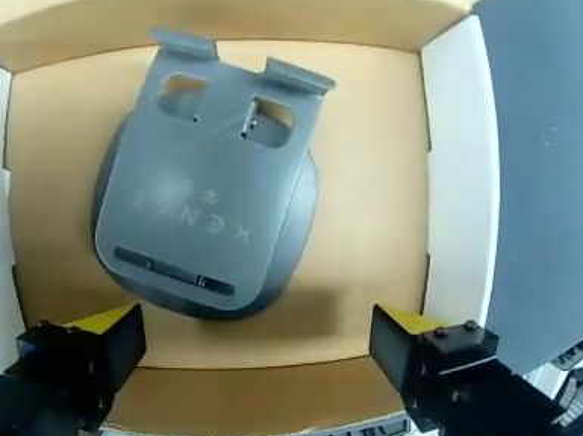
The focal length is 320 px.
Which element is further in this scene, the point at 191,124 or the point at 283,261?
the point at 283,261

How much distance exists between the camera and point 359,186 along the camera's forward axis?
0.453 feet

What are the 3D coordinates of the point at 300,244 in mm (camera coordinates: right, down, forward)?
(4, 11, 131)

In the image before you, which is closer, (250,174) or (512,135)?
(250,174)

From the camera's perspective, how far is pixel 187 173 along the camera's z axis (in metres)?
0.111

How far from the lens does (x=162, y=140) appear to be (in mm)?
107

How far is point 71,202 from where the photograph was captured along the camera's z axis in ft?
0.393

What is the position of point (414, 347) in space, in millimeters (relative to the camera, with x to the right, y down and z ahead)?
(35, 37, 80)

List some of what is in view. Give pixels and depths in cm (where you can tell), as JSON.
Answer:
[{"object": "grey metal phone stand", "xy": [205, 206], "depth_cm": 11.3}, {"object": "box floor", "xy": [364, 282]}]

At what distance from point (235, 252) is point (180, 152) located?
0.138 ft

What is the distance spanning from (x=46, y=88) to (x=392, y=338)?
0.182 metres

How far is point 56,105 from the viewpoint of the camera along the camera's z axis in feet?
0.366

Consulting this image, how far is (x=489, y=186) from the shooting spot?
104 mm

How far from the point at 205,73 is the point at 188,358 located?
0.420 ft

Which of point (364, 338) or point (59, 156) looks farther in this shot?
point (364, 338)

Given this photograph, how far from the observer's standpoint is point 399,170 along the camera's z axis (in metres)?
0.140

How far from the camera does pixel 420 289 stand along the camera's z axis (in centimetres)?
14.9

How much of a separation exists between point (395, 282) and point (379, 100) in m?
0.085
